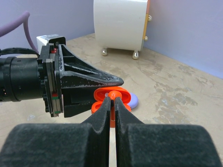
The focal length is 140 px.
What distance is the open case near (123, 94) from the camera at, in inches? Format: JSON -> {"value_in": 6.8}
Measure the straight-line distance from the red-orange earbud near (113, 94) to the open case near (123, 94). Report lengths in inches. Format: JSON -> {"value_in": 0.8}
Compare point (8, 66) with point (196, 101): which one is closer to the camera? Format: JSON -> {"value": "point (8, 66)"}
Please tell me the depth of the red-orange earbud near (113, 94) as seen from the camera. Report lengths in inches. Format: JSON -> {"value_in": 6.2}
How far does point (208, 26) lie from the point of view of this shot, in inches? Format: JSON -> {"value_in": 17.8}
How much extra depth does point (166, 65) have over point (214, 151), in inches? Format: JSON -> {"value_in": 19.3}
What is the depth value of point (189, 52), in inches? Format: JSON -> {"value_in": 20.9}
